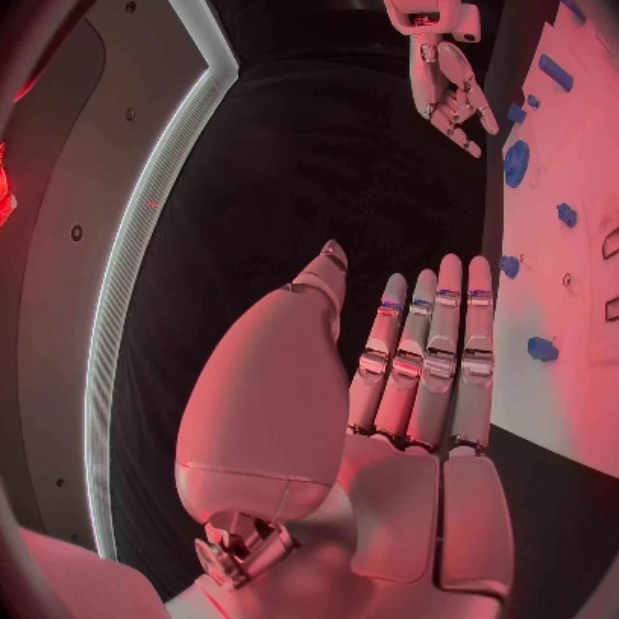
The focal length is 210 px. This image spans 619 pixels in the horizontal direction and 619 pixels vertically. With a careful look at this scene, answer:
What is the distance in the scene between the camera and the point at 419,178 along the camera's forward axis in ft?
1.866

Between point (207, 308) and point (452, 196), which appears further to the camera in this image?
point (207, 308)

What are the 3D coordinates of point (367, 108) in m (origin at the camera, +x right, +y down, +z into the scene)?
(0.233, -0.697, 0.700)

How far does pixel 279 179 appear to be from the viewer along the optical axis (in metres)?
0.748

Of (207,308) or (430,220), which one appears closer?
(430,220)

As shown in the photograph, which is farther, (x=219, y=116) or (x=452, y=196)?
(x=219, y=116)

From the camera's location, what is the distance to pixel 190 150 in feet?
3.438

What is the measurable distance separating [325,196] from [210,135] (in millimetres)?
925

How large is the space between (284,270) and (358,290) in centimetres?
24.6

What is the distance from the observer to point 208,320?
729 millimetres

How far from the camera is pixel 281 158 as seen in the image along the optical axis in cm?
77.4

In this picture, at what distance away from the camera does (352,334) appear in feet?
1.847

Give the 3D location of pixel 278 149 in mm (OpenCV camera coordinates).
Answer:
(-145, -555, 792)

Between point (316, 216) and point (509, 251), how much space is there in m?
0.565

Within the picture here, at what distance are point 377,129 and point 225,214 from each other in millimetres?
676

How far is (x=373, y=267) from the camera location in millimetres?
570

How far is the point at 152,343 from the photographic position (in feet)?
2.682
